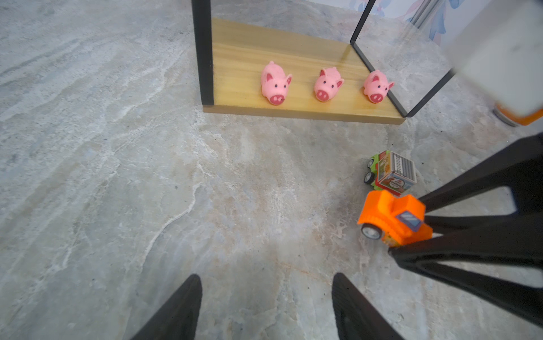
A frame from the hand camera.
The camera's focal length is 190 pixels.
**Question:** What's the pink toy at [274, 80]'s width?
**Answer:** 36 mm

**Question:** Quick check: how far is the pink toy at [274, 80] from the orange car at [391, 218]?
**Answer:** 170 mm

